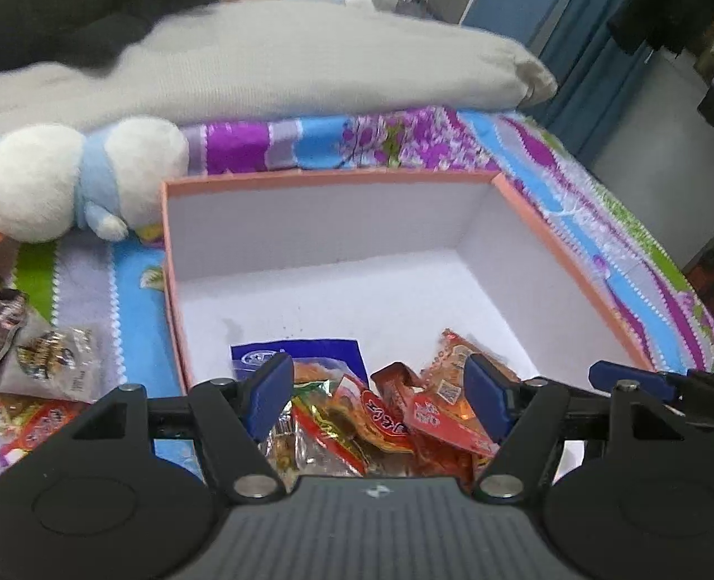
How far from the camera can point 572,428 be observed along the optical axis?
0.089 metres

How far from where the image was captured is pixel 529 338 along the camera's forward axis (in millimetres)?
411

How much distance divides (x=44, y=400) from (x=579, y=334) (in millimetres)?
464

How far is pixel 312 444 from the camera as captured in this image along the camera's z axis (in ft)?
0.817

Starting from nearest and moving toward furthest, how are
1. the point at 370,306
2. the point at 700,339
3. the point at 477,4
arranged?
the point at 370,306 < the point at 700,339 < the point at 477,4

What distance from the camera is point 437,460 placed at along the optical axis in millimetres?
278

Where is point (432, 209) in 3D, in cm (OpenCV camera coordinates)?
(7.7, -8.2, 41.8)

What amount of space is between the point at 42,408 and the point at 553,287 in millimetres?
462

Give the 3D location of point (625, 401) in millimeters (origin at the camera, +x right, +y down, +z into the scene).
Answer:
(63, 28, 82)

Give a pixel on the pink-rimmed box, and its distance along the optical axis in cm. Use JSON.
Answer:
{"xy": [336, 176], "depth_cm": 33.3}

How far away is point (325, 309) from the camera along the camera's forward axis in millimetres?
386

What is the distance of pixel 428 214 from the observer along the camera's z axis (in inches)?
16.50

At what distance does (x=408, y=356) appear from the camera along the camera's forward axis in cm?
38.0

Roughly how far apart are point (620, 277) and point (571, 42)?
1.981 metres

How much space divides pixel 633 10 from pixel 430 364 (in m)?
1.385

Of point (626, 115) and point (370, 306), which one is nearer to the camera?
point (370, 306)

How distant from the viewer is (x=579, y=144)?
2.010 meters

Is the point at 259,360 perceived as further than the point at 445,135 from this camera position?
No
